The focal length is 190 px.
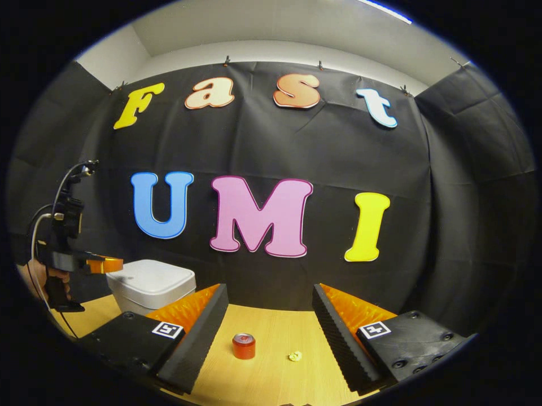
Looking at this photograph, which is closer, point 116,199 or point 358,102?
point 116,199

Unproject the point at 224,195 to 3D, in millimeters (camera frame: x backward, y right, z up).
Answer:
(-640, -167, 32)

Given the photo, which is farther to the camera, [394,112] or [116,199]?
[394,112]

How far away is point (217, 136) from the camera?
651mm

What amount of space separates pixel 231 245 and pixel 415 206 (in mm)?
823

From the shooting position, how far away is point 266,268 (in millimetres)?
654

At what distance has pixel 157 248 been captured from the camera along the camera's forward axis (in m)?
0.669

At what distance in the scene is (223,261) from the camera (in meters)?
0.660

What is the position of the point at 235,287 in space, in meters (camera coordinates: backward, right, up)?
(-0.668, -0.145, -0.403)

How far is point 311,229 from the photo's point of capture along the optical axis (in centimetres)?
63.7

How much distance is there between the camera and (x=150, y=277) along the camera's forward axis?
0.335 metres

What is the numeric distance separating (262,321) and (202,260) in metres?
0.376

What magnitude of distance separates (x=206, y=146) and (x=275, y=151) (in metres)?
0.273

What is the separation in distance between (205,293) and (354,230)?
2.087 feet

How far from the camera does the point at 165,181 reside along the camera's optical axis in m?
0.648

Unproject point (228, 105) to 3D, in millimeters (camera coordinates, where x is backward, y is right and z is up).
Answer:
(-658, -177, 482)

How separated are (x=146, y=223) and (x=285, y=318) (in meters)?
0.755

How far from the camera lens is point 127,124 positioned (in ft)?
1.916

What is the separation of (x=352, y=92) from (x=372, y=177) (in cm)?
50.8

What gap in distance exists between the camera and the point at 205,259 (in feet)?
2.174
